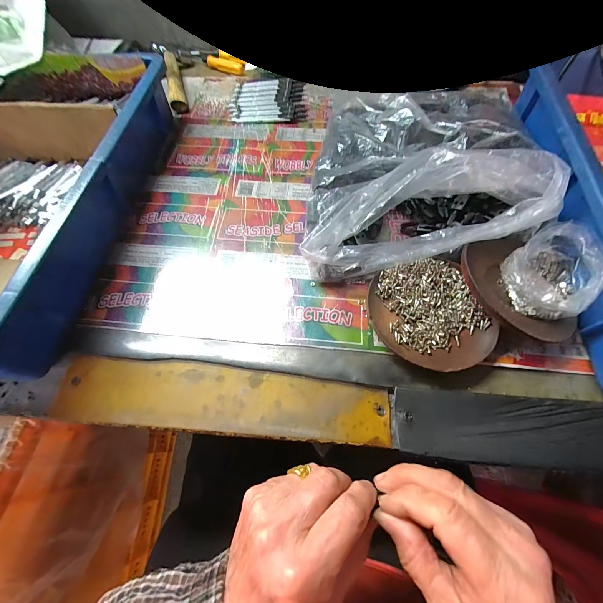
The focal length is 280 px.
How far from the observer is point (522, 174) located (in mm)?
269

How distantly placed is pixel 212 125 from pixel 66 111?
175mm

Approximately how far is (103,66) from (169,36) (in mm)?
212

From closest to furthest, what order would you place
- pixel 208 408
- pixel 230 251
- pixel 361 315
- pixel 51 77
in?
1. pixel 208 408
2. pixel 361 315
3. pixel 230 251
4. pixel 51 77

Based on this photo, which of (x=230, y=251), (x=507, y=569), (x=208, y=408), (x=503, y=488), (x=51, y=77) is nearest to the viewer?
(x=507, y=569)

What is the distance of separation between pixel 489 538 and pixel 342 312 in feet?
0.598

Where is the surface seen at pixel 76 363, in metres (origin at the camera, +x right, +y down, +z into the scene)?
(-0.208, 0.057, 0.257)

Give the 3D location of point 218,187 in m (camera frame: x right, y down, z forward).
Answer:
(-0.106, -0.146, 0.358)

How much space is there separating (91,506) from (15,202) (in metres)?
0.471

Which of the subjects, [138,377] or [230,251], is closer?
[138,377]

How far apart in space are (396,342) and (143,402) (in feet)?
0.746

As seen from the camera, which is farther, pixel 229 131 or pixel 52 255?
pixel 229 131

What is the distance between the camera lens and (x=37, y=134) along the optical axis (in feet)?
1.125

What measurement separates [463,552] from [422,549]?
2.9 cm

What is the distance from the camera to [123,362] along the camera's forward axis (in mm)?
254

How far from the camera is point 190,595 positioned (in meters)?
0.172

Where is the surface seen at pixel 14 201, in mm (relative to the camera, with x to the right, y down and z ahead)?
(-326, -114, 317)

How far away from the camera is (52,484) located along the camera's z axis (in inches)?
15.93

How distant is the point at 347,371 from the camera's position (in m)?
0.245

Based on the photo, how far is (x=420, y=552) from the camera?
0.521ft

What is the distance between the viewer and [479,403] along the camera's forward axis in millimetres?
228

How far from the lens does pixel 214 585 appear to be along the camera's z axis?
16.9 cm

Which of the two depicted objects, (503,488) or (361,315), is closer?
(361,315)
